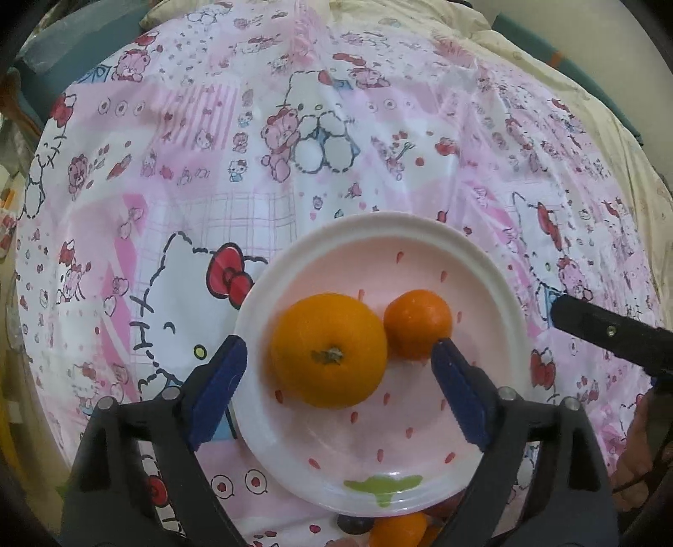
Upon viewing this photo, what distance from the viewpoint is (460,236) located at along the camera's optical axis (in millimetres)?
169

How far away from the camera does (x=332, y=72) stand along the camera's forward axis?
262mm

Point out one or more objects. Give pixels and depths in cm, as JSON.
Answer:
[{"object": "pink-and-white cartoon-print cloth", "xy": [236, 139], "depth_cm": 19.8}]

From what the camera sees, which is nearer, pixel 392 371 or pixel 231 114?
pixel 392 371

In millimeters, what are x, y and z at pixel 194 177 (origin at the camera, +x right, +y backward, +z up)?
(-114, -175, 73)

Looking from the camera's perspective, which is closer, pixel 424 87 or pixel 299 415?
pixel 299 415

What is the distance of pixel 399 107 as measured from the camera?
0.809 feet

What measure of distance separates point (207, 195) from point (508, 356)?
0.25 metres

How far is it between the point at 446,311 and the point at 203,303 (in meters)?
0.15

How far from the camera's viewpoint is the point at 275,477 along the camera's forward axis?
4.14 inches

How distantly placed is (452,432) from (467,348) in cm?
6.4

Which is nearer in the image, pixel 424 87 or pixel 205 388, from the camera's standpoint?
pixel 205 388

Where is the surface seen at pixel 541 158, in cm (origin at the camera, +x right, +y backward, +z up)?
(27.1, -24.2, 14.8)

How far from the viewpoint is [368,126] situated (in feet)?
0.76

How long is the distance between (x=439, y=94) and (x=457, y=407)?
33.2 centimetres

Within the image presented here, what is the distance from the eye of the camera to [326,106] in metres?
0.20

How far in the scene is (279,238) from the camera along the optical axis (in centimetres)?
17.3

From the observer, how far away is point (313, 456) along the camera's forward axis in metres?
0.13
